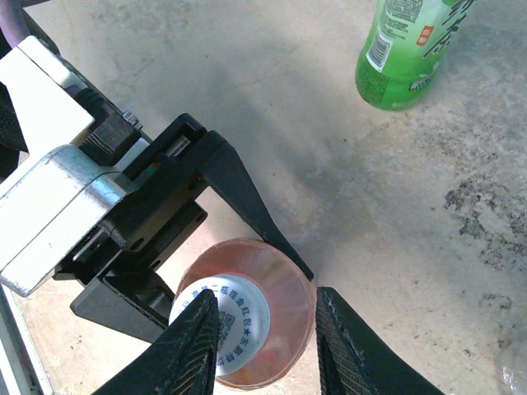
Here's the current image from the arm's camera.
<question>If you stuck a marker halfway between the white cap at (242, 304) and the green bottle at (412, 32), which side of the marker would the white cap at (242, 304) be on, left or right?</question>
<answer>left</answer>
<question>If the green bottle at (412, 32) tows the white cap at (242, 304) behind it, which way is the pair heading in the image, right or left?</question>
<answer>right</answer>
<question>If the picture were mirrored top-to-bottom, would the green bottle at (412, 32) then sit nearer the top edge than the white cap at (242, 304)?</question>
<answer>no</answer>
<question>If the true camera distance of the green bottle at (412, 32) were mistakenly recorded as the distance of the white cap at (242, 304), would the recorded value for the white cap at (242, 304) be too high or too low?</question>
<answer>too high</answer>
